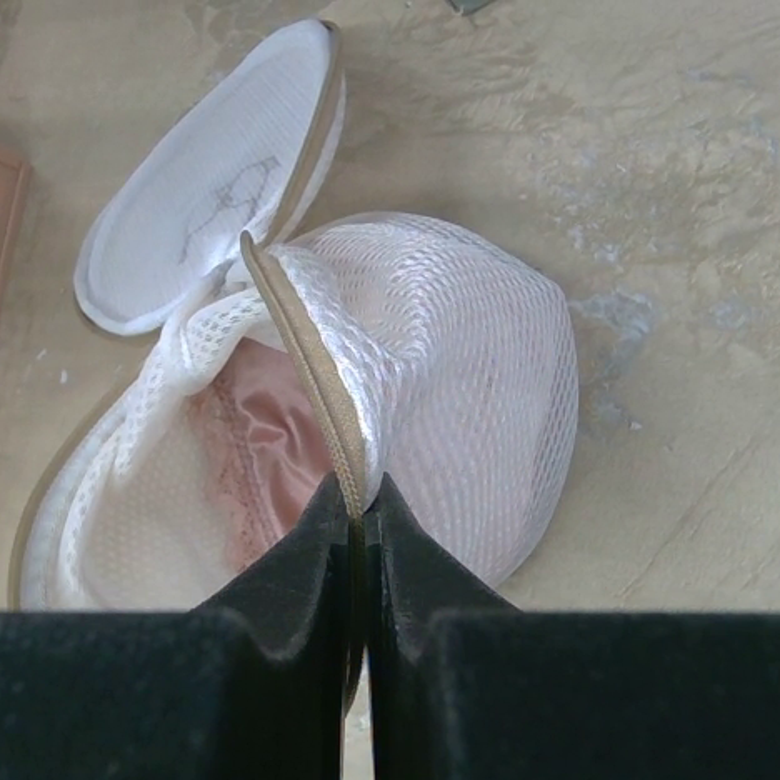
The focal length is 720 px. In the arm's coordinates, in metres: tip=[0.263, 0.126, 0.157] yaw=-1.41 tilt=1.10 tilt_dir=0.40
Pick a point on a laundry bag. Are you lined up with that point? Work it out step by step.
Laundry bag: at (447, 384)
Spot straight below the gripper: (521, 501)
Gap right in the image: about 0.011 m, ignoring height (the point only appears left of the landing spot because of the viewpoint)
Gap up in the image: about 0.026 m
Image right, in the arm's axes = (cos(yaw), sin(yaw)) = (cos(-1.41), sin(-1.41)) = (0.160, -0.987)
Image up, in the arm's axes = (-sin(yaw), cos(yaw)) = (0.987, 0.160)
Move = gap right * image right + gap up * image up = 0.011 * (0.160, -0.987) + 0.026 * (0.987, 0.160) = (0.027, -0.007) m
Target = tip + move = (0.263, 0.126) + (0.027, -0.007) = (0.290, 0.119) m
Length of the move = sqrt(0.027^2 + (-0.007)^2) = 0.028 m
Lined up (within 0.02 m)? 0.028 >= 0.02, so no
